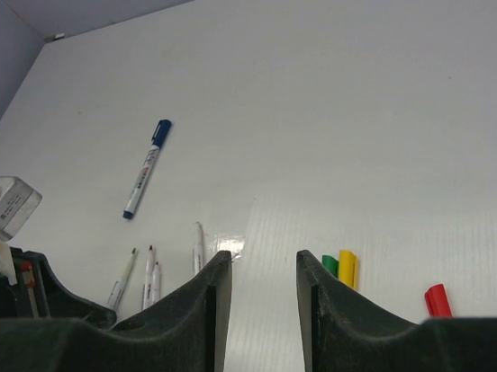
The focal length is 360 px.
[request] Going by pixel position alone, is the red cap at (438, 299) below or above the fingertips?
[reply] Below.
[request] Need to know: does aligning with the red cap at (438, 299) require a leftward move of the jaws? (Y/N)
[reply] N.
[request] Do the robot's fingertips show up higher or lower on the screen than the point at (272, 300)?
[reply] Higher.
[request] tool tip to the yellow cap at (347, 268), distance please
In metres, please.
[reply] 0.152 m.
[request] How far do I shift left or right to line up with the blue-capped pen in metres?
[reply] 0.144 m left.
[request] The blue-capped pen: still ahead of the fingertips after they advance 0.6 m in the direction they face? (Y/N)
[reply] N.
